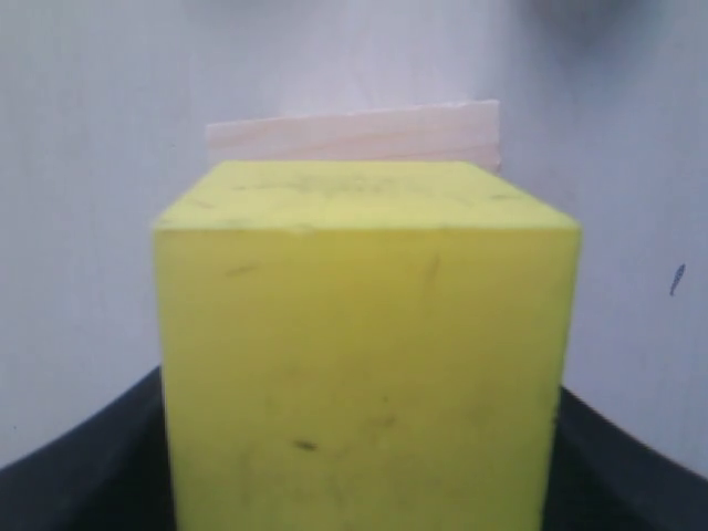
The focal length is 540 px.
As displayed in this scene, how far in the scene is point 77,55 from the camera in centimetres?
22.8

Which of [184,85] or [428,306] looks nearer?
[428,306]

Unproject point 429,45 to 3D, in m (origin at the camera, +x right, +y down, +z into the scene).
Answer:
(0.030, -0.075, 0.210)

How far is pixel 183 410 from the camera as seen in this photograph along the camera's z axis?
7.3cm

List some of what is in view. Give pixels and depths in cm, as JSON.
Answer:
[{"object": "yellow cube", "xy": [365, 354], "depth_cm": 7.1}]

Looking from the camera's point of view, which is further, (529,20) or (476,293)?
(529,20)

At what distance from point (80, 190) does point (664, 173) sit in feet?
0.791

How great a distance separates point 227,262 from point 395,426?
31 mm

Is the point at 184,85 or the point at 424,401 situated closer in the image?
the point at 424,401

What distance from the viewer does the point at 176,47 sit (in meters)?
0.222

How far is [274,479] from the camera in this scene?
0.225 feet

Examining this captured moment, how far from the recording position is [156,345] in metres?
0.255

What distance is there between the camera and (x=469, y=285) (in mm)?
70

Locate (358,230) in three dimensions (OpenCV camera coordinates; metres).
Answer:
(0.001, -0.001, 0.067)

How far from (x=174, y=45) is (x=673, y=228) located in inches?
8.30

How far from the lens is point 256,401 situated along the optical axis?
0.236ft

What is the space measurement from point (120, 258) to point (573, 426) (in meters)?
0.217

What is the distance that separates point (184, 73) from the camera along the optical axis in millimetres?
224
